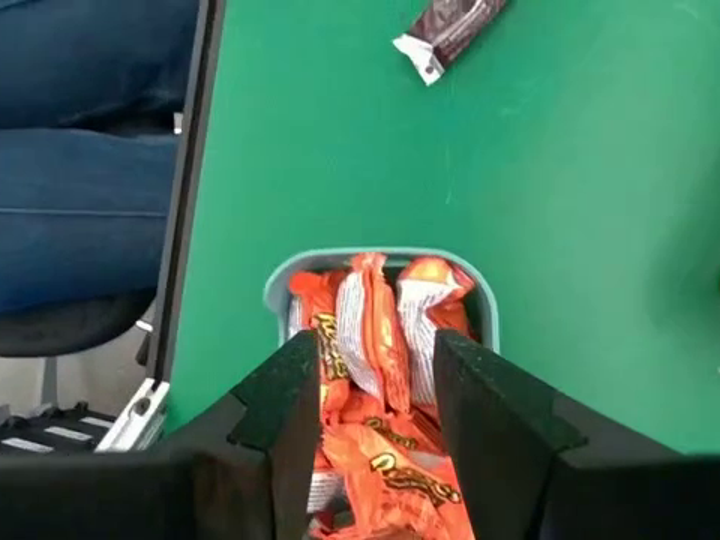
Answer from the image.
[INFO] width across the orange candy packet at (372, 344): 2.7cm
